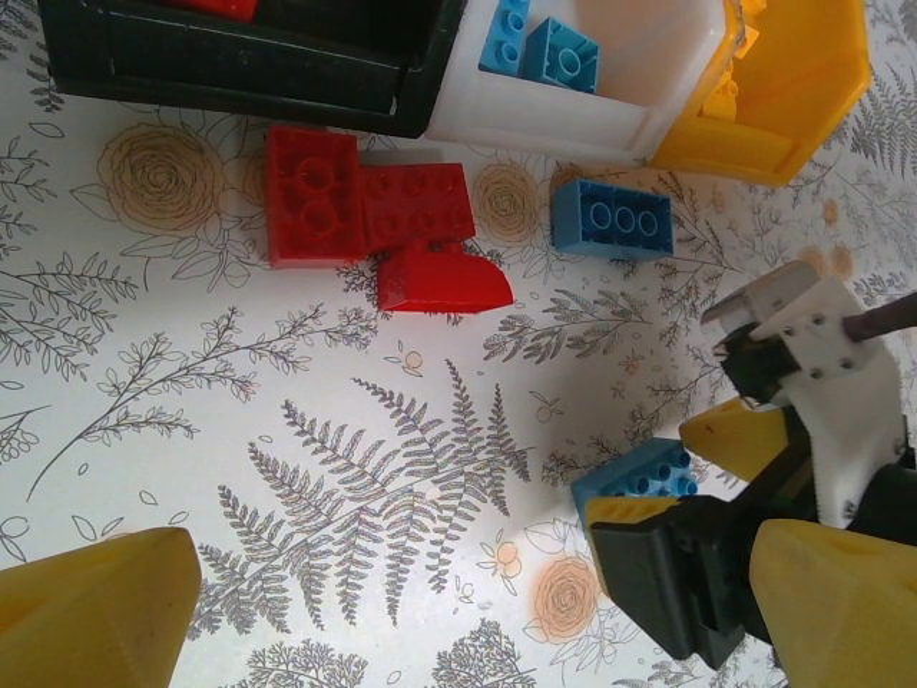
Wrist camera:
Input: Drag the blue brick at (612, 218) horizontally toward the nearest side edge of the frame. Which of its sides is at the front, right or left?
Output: right
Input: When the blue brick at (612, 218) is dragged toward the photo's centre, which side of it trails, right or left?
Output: right
